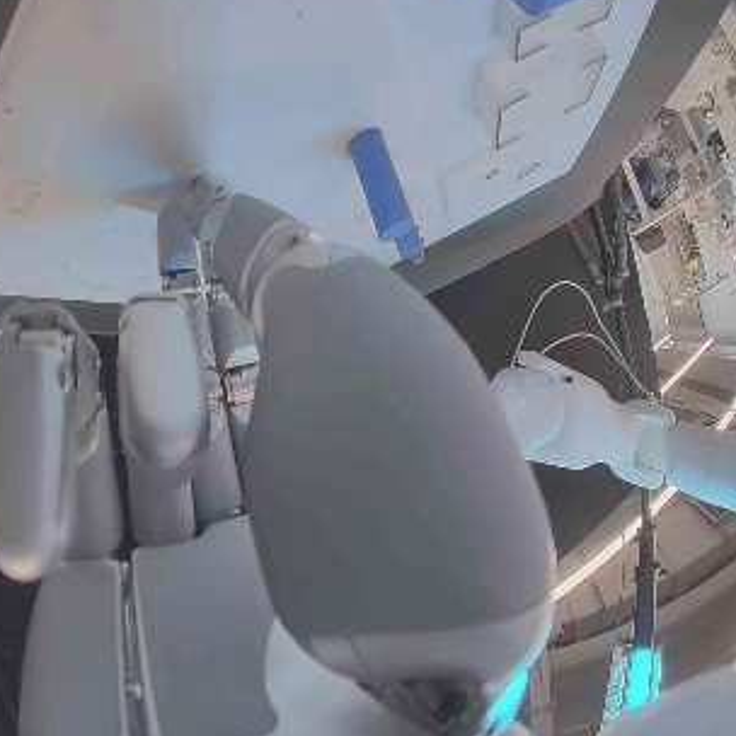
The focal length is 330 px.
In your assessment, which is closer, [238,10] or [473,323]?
[238,10]

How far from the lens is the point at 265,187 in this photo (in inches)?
5.63

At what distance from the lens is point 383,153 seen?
12.7 centimetres

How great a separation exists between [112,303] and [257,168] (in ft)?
0.51

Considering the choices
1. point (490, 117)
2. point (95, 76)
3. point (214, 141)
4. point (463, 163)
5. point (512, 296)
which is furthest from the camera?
point (512, 296)

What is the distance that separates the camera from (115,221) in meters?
0.12

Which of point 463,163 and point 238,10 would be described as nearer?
point 238,10

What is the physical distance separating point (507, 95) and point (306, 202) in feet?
0.38

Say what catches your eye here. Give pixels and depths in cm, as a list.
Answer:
- short blue peg (381, 192): 12.5 cm

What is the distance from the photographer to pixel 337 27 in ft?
0.27

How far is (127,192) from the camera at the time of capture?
10.0 cm

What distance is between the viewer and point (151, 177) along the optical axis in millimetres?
100

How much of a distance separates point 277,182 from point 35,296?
165mm

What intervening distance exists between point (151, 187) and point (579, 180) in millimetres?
502

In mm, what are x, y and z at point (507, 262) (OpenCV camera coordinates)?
(337, -189, 737)

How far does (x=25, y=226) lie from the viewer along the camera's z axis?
8.6 cm

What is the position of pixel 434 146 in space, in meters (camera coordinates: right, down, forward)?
(0.043, -0.101, 0.173)

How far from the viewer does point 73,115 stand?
5.8 centimetres
